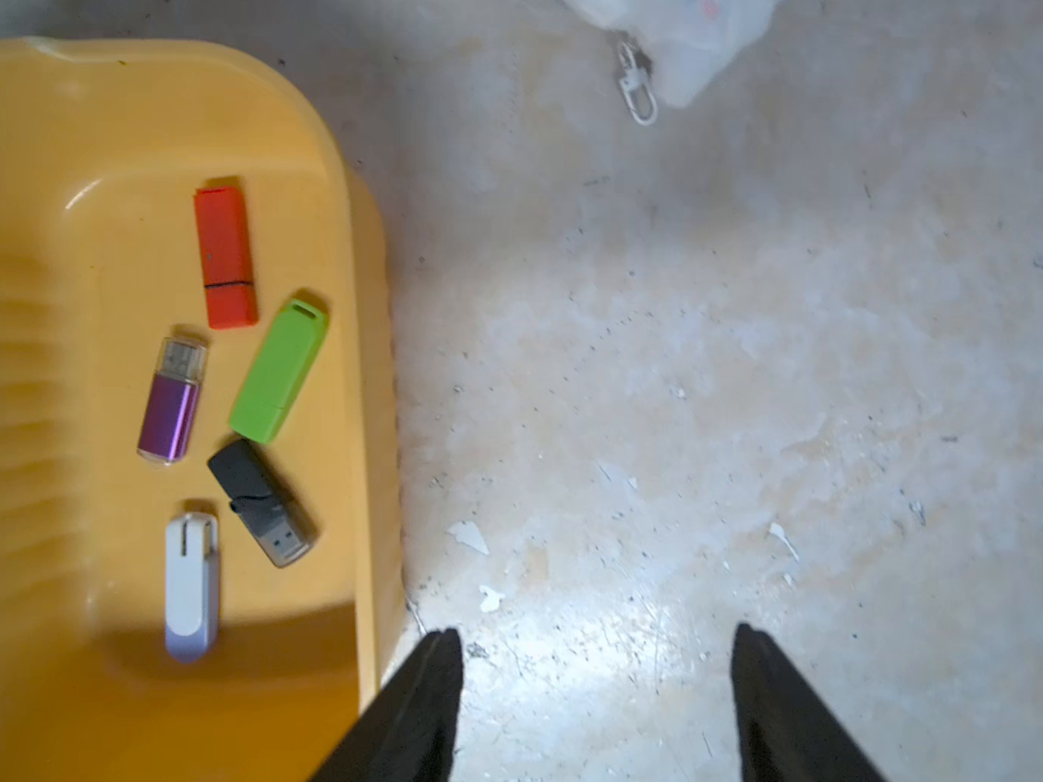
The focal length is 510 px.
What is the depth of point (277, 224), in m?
0.224
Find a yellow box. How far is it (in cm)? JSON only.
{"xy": [26, 159], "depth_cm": 19.2}
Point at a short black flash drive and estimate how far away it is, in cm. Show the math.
Pixel: (263, 505)
Edge pixels: (221, 449), (301, 555)
Span in pixels = √((301 − 221)² + (555 − 449)²) = 133 px
Actual span ≈ 5.5 cm
Distance from the camera = focal length × actual span / span in pixels = 510 × 5.5 / 133 = 21.1 cm
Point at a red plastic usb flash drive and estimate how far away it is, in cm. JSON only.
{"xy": [227, 269], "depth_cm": 21.8}
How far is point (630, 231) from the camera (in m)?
0.231
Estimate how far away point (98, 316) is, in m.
0.224
